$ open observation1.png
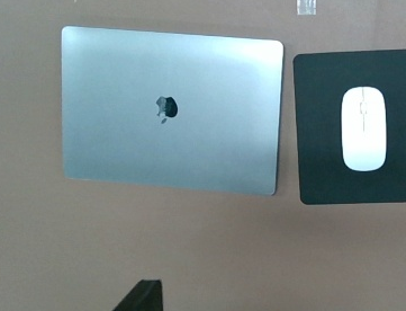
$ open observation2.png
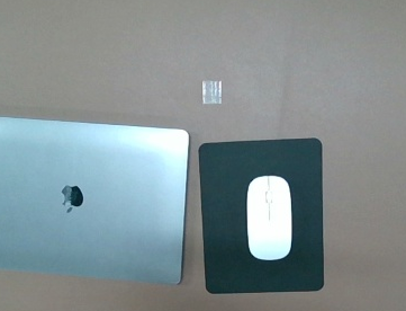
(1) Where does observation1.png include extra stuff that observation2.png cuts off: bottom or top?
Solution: Bottom.
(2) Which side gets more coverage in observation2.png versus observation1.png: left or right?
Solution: Right.
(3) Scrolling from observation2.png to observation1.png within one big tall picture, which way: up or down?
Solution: Down.
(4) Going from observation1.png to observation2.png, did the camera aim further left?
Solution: No.
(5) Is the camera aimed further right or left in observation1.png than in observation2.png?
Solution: Left.
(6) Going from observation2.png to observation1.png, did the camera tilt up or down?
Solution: Down.
